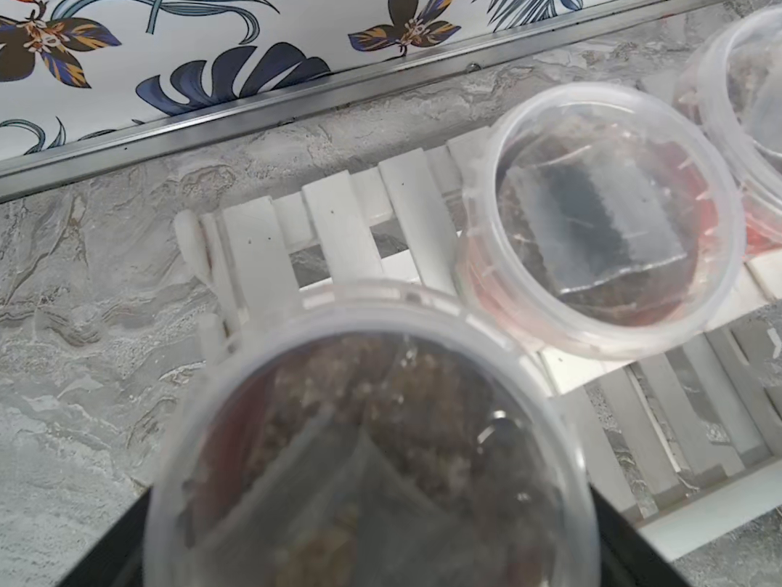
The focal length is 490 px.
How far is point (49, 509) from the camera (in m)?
0.391
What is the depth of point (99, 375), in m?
0.427
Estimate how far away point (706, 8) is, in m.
0.604
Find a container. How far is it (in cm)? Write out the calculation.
Pixel: (600, 259)
Endpoints: (467, 207), (743, 234)
Span in the image = sqrt((743 - 467)^2 + (234 - 207)^2) = 277 px
Physical span: about 6.8 cm
Distance from the camera = focal length * physical span / span in the image = 490 * 6.8 / 277 = 12.0 cm
